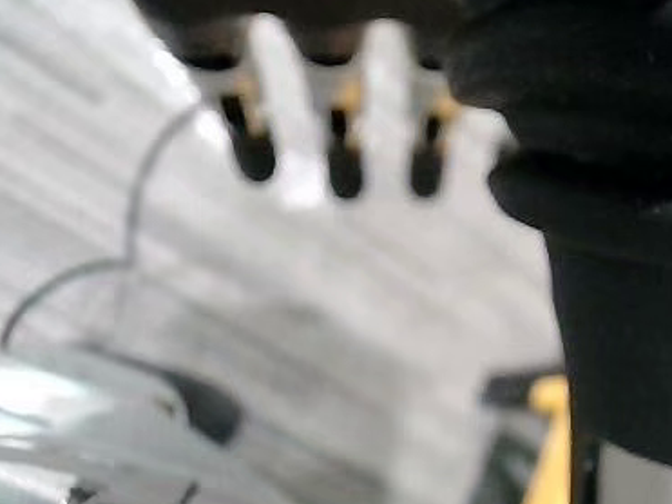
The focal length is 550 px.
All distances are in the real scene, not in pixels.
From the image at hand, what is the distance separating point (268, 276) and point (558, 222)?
0.555m

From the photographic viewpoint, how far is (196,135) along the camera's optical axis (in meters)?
0.624

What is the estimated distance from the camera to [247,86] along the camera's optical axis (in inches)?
7.10

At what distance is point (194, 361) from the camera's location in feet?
1.854

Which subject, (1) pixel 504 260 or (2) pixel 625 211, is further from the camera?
(1) pixel 504 260

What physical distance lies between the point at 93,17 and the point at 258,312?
0.354 metres

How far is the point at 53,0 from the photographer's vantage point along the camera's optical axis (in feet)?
1.991

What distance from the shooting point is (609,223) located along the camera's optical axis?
6.3 centimetres

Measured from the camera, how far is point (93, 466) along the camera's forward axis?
0.537 ft

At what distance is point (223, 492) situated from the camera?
0.166 meters

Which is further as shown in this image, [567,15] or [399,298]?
[399,298]

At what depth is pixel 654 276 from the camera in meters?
0.061

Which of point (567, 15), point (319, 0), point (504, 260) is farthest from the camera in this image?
point (504, 260)

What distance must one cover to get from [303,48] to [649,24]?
86 mm

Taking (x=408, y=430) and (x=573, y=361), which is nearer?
(x=573, y=361)

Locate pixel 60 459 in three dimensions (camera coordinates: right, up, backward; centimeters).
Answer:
(-8.1, -6.2, -16.3)

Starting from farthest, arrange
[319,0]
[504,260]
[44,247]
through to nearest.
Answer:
[504,260] → [44,247] → [319,0]

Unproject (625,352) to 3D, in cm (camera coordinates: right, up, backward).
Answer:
(3.6, -1.2, -6.6)

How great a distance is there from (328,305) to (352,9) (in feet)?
1.743

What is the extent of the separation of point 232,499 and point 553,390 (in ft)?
1.577

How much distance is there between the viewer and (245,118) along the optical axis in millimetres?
197

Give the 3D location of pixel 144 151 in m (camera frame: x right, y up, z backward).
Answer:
(-0.199, 0.103, -0.600)
